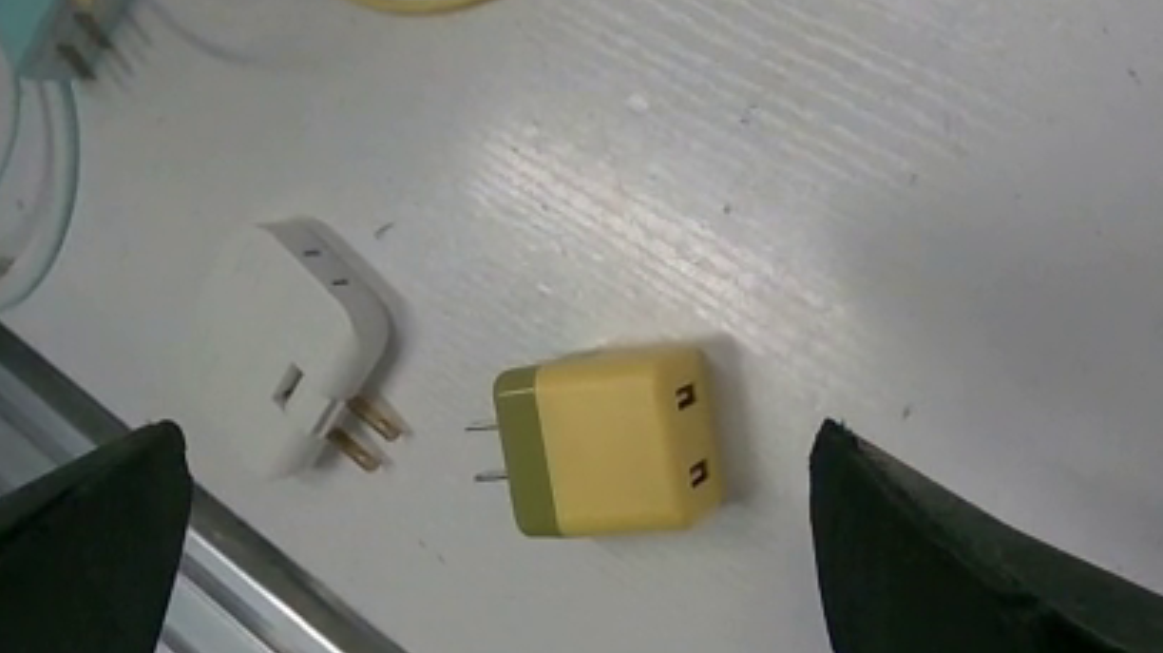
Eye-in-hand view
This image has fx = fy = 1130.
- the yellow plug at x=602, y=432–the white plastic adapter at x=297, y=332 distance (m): 0.102
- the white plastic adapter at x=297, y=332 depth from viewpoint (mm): 310
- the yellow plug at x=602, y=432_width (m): 0.048
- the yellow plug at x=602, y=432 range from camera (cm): 25.2
